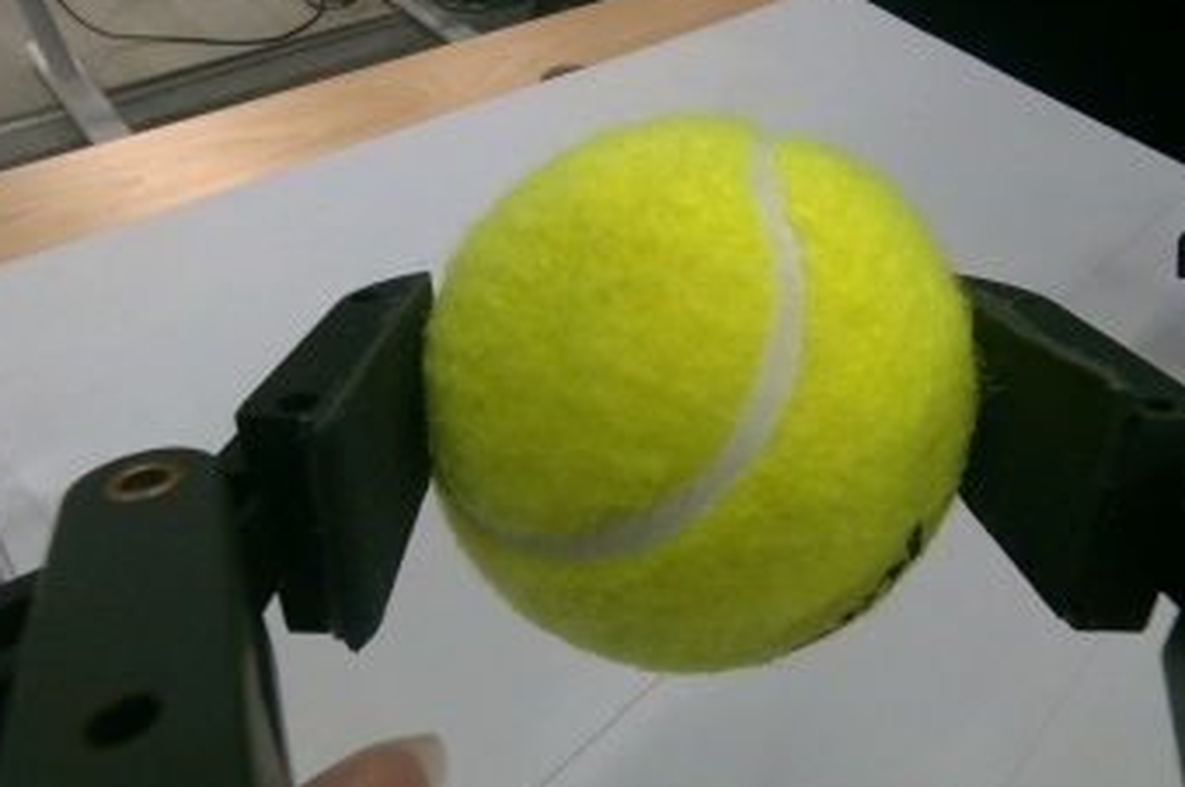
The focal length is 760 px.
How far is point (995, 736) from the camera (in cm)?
23.7
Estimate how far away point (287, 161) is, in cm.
41.1
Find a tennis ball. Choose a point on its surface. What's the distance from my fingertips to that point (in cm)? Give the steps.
Where the fingertips would meet: at (671, 361), depth ~ 10.8 cm
Tennis ball: at (702, 367), depth ~ 7.7 cm
Ahead = object depth - fingertip depth = 7.7 - 10.8 = -3.1 cm
Right of the fingertips ~ 0.2 cm
Down from the fingertips ~ 0.2 cm
Straight-line distance = sqrt(ahead**2 + right**2 + down**2) = sqrt((-3.1)**2 + 0.2**2 + 0.2**2) = 3.1 cm
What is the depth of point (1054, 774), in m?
0.23
